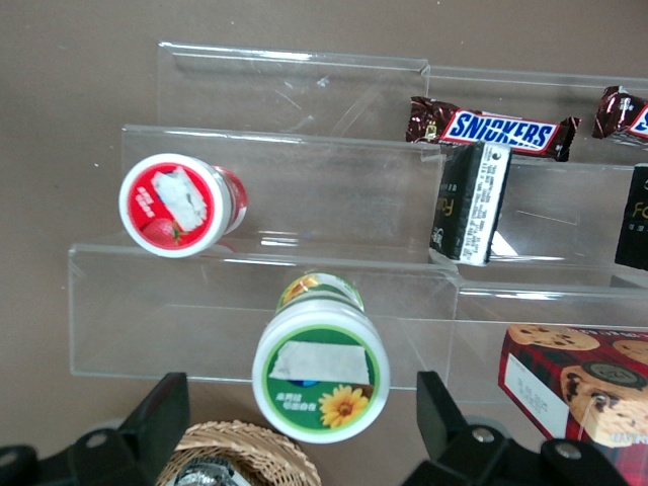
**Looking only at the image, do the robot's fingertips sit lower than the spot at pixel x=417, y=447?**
No.

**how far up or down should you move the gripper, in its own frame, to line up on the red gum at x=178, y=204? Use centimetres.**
Shift 6.7 centimeters up.

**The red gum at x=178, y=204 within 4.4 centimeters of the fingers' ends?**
no

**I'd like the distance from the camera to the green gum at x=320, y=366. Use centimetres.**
Estimated at 15.0 centimeters.

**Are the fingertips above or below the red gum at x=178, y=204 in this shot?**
In the shot, the fingertips are below the red gum at x=178, y=204.

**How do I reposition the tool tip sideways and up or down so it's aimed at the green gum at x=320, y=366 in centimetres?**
Shift it 0.7 centimeters right and 0.7 centimeters up.

